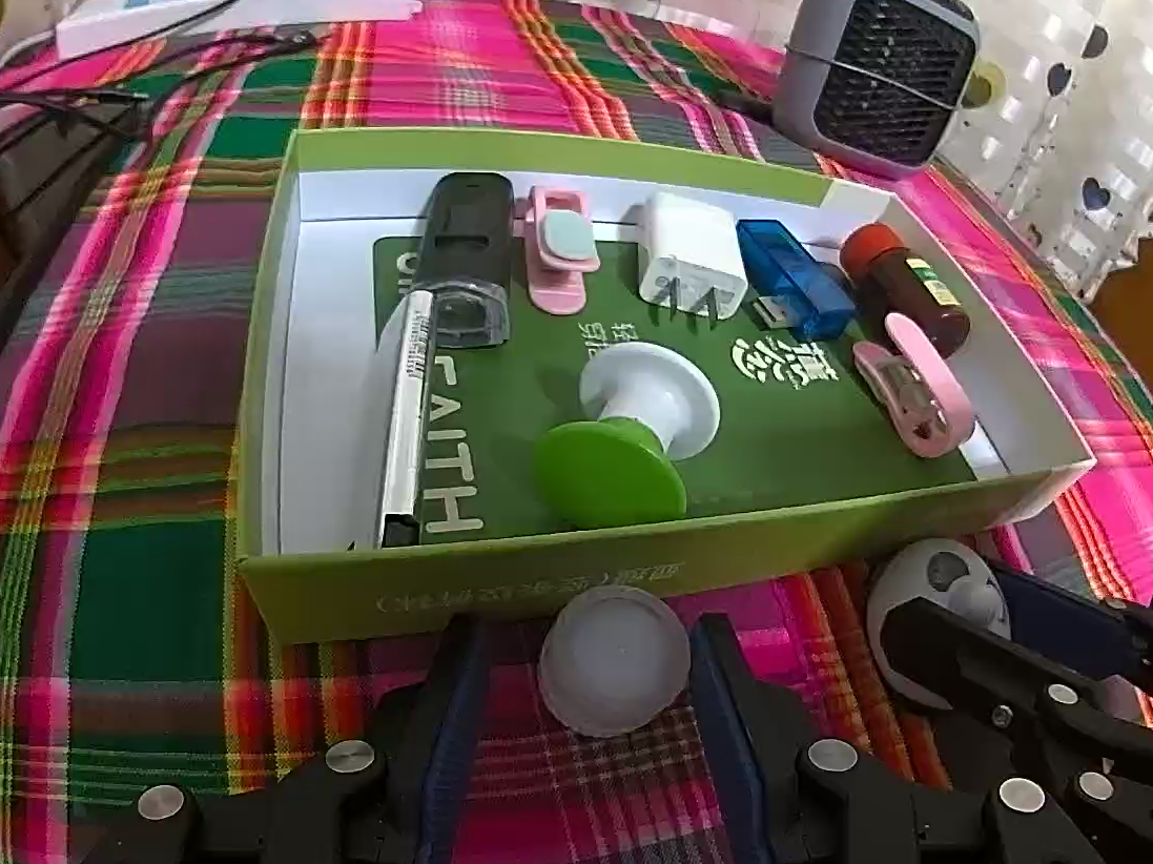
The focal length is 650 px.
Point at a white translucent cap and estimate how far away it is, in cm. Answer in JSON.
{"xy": [614, 677], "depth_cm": 11.4}
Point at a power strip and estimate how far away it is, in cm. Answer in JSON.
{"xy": [239, 9], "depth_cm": 29.1}
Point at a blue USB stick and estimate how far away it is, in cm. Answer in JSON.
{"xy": [790, 267], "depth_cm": 20.9}
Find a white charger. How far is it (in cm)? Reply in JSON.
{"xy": [685, 256], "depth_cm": 18.7}
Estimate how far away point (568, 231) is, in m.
0.177
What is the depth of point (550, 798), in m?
0.111
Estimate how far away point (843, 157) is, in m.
0.325
